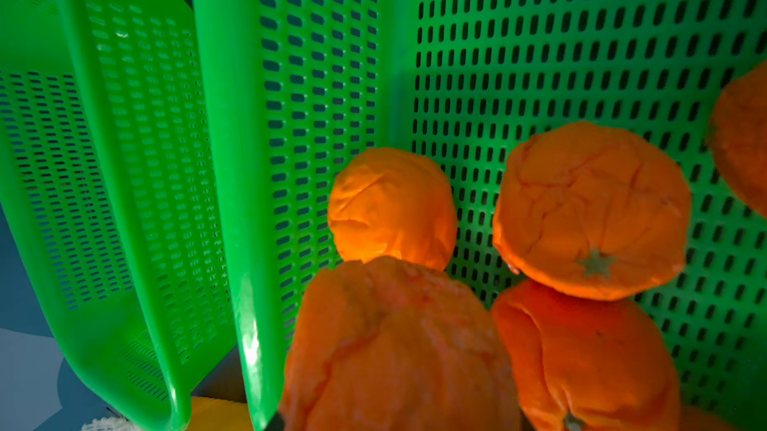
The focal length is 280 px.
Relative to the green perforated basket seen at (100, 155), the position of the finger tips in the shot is lower.
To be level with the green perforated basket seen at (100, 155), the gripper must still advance 4 inches.
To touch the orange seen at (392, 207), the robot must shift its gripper 0 inches to the left, 1 inch up and 2 inches forward.
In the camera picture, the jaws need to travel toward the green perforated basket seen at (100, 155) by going up.
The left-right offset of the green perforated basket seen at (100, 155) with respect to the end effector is 7 inches to the left.
